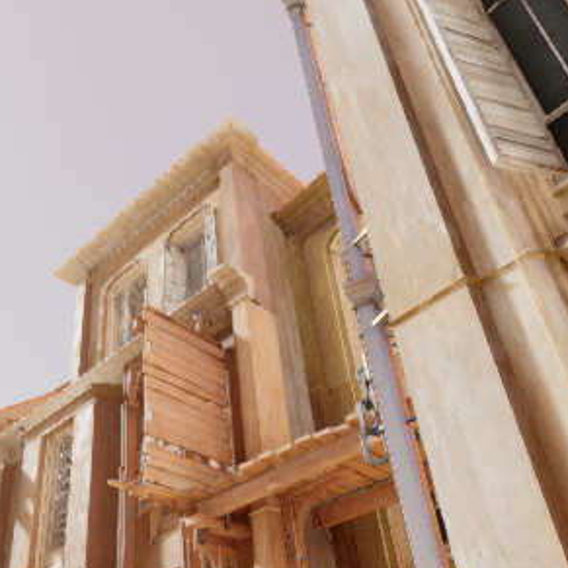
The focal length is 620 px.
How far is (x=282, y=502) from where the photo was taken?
882 cm

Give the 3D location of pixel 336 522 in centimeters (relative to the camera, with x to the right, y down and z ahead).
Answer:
(80, 372, 926)

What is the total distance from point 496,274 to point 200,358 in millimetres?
7811

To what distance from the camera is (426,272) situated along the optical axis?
12.2 feet

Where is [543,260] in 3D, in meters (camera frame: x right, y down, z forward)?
(1.37, -0.10, 3.41)

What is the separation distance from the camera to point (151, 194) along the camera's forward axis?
48.3 feet

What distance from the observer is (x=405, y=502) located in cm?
334

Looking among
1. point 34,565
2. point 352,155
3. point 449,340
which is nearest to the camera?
point 449,340

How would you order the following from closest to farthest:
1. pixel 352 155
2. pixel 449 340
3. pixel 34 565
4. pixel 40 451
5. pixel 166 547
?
1. pixel 449 340
2. pixel 352 155
3. pixel 166 547
4. pixel 34 565
5. pixel 40 451

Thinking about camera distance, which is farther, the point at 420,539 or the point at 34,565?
the point at 34,565

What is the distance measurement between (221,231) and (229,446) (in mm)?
4767

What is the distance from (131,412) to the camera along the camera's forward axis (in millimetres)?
12038

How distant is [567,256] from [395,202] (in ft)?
3.84

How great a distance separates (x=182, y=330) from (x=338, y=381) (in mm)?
3031

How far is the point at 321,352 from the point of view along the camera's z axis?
1212 centimetres

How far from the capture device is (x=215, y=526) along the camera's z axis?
8420 millimetres

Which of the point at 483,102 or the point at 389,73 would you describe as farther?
the point at 389,73

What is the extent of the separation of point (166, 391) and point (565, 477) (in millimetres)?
7560

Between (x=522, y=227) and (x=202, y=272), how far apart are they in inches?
417

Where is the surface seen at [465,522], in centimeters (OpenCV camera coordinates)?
(86, 114, 286)

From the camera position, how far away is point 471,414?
3096 millimetres

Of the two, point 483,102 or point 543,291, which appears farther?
point 483,102

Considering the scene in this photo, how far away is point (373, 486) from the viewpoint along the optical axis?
355 inches
